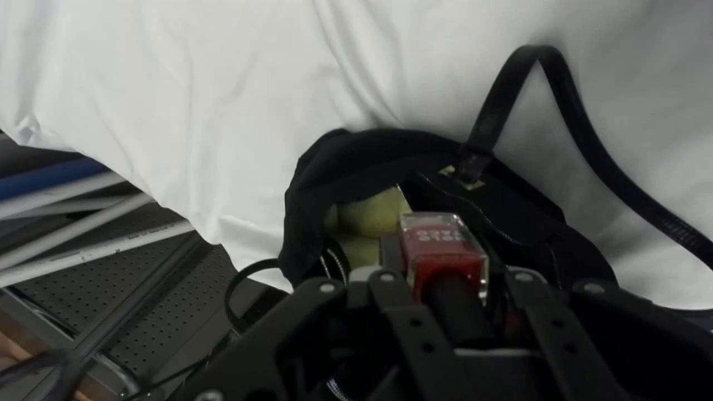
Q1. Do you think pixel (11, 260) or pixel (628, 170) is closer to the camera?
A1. Pixel (628, 170).

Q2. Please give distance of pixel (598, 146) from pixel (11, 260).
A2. 1074 mm.

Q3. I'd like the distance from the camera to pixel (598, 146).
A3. 309 mm.

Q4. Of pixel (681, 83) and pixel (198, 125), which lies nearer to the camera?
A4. Pixel (681, 83).

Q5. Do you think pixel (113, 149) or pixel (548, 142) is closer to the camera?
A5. Pixel (548, 142).

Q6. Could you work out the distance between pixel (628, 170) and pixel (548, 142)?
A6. 60 mm.

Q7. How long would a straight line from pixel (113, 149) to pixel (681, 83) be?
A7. 615 mm.

